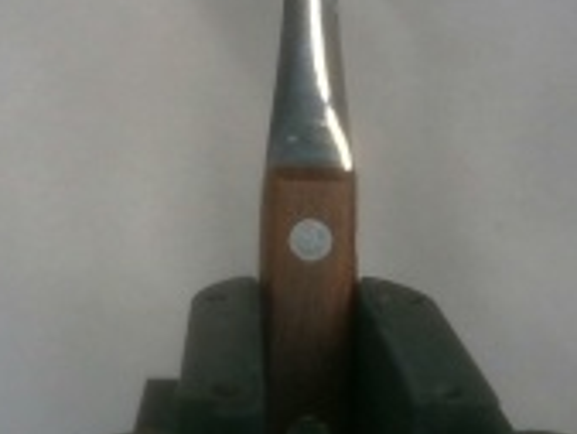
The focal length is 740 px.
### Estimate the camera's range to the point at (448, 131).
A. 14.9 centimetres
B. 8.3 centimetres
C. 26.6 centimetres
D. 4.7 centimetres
A

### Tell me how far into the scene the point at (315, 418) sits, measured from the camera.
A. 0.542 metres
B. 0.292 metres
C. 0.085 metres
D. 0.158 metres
C

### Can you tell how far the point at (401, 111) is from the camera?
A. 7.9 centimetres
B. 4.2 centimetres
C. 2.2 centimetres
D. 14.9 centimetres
D

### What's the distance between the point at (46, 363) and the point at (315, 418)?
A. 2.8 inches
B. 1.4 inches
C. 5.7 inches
A

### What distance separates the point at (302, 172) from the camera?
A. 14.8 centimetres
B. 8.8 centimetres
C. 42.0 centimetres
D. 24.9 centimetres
B

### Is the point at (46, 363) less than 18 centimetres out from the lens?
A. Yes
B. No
A

